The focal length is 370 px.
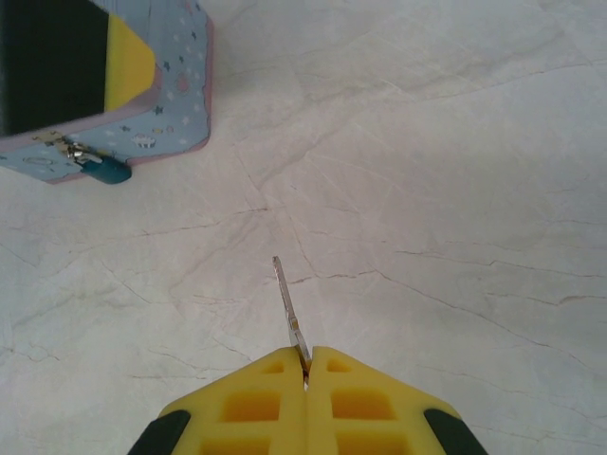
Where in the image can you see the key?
(287, 303)

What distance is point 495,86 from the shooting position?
0.713 ft

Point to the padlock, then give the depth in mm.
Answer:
(104, 170), 277 mm

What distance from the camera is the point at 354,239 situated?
8.78 inches

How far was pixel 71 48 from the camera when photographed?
0.423 feet

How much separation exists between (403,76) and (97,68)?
179mm

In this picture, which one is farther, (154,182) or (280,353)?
(154,182)

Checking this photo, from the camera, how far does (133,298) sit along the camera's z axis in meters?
0.27

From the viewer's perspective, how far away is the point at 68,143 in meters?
0.26

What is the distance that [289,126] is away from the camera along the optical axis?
0.845 feet

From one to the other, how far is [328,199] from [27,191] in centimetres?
28.2

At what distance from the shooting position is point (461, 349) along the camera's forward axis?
190mm

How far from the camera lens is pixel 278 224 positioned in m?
0.24

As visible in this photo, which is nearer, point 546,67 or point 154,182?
point 546,67

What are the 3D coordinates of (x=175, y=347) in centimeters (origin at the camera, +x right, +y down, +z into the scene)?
(-8.1, 7.8, 24.5)

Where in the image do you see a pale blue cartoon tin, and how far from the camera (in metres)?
(162, 114), 0.240 metres

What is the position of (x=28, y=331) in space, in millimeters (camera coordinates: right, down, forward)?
(-214, 81, 292)

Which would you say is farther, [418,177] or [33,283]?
[33,283]

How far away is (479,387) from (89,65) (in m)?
0.22

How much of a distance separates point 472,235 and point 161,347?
0.678 ft
